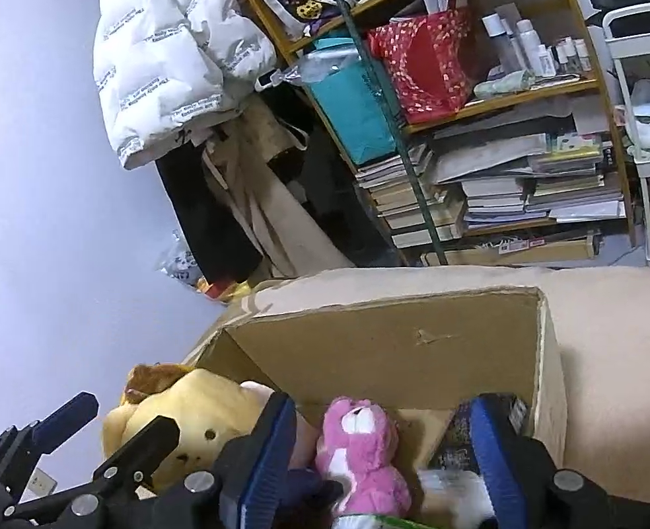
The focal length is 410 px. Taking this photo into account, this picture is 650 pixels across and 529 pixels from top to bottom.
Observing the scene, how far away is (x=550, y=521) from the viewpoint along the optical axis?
0.058 meters

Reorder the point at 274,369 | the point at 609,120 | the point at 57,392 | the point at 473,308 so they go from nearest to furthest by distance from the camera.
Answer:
the point at 473,308
the point at 274,369
the point at 609,120
the point at 57,392

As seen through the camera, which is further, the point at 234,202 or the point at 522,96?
the point at 234,202

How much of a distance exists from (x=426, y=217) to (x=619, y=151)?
477 mm

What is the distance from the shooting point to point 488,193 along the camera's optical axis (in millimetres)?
960

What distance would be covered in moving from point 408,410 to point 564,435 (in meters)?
0.126

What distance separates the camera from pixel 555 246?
91.0 centimetres

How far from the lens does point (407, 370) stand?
261mm

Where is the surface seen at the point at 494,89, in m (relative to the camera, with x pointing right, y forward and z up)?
(0.368, 0.807, 0.406)

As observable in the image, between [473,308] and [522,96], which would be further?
[522,96]

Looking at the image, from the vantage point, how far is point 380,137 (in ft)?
3.146

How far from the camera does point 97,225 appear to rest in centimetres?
116.0

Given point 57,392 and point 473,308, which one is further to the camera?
point 57,392

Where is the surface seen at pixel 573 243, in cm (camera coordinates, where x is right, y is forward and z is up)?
(60.9, 87.4, 6.4)

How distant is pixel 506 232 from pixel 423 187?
0.251 meters

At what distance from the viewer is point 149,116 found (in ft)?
2.632

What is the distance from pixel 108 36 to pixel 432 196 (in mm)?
938

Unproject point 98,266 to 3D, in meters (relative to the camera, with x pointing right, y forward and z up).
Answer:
(-0.728, 1.163, 0.006)

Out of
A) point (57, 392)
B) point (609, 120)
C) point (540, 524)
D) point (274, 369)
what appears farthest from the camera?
point (57, 392)

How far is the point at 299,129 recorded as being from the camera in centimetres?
117.7

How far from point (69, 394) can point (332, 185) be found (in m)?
1.077

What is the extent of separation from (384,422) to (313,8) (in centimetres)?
96.1

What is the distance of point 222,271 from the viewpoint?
121.1 centimetres
